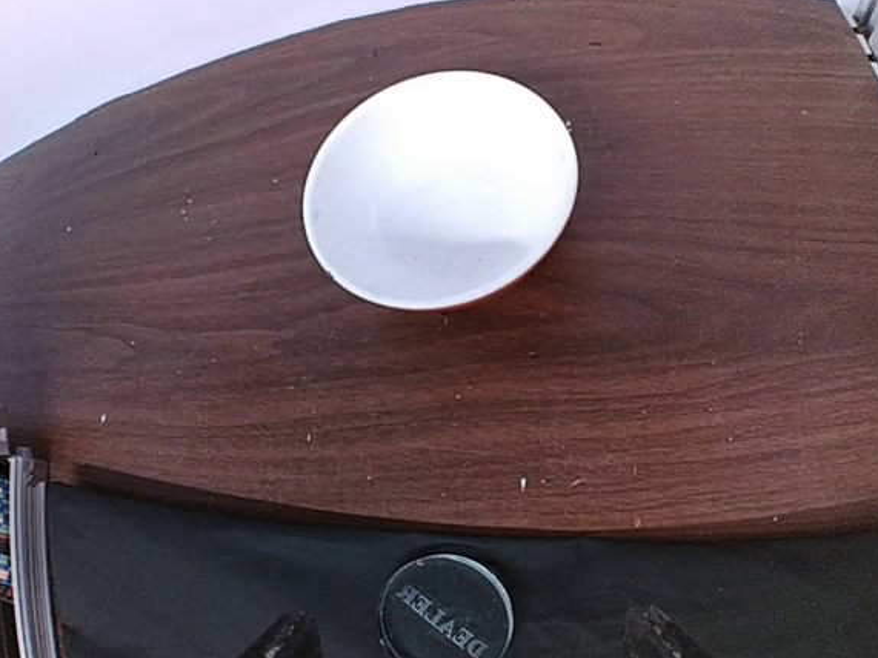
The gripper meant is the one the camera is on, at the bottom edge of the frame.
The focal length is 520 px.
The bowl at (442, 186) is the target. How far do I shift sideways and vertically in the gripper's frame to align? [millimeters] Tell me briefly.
Move the gripper 11 millimetres left and 68 millimetres up.
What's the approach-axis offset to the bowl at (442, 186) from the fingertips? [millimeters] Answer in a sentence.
Along where the gripper points, the separation between its tips and the bowl at (442, 186) is 193 millimetres.
